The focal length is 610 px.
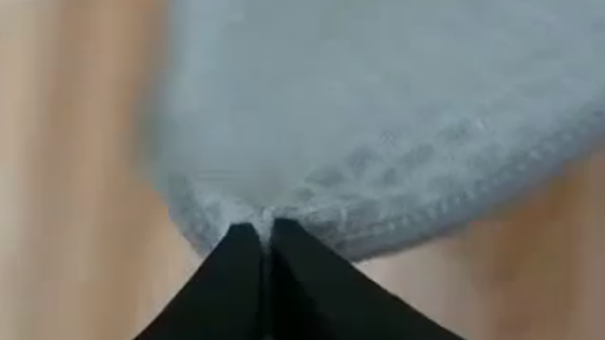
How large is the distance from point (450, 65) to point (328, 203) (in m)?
0.05

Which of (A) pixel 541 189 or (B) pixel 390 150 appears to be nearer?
(B) pixel 390 150

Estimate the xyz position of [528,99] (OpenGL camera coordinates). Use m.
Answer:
(0.049, 0.016, -0.143)

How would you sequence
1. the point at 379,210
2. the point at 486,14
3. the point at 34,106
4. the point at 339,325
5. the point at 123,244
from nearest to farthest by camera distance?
the point at 339,325 < the point at 379,210 < the point at 486,14 < the point at 123,244 < the point at 34,106

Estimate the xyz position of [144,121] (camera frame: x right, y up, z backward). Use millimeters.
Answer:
(-61, 18, -228)

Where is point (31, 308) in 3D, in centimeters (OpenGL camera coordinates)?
(-11.4, -5.9, -24.6)

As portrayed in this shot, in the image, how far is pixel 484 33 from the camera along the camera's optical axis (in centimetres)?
15.3

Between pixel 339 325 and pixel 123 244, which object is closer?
pixel 339 325

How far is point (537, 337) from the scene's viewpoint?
0.534 ft

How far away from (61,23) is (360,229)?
0.640ft

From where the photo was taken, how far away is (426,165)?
5.18 inches

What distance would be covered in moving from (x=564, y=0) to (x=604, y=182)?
0.146 ft

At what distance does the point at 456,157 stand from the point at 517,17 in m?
0.04

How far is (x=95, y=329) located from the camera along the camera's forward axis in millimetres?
229

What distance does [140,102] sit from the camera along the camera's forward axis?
0.756ft

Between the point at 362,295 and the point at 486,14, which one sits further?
the point at 486,14

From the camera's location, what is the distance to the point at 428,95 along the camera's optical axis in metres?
0.15

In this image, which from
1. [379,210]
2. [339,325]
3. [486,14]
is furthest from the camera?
[486,14]

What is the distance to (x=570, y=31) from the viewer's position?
15.0 cm

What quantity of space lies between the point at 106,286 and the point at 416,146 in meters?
0.14

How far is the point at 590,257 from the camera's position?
0.16 m

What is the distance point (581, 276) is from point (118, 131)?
0.534ft

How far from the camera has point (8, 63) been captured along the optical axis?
272 millimetres
